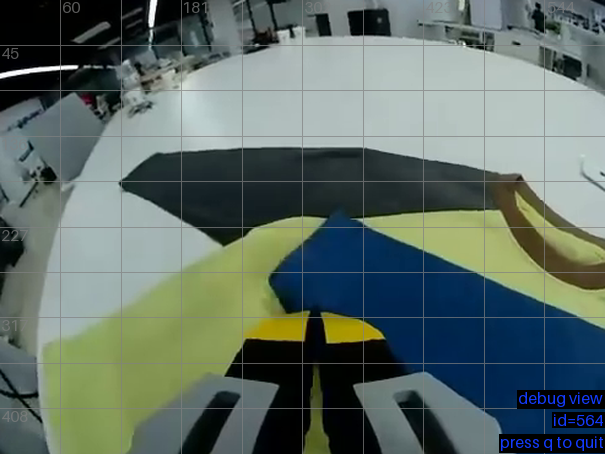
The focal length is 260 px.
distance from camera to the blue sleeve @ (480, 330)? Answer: about 10.3 centimeters
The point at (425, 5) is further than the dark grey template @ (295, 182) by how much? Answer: about 145.9 centimeters
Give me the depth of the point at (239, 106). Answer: about 43.2 centimeters
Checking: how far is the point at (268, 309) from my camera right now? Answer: about 14.3 centimeters
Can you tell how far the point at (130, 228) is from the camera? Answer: about 23.8 centimeters
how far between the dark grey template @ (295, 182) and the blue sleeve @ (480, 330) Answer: about 18.4 centimeters
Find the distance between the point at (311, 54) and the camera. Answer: about 69.8 centimeters
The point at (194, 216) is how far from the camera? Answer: about 22.5 centimeters
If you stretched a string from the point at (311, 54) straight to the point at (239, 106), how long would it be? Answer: about 44.6 centimeters
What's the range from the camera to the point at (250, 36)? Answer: about 482.5 centimeters
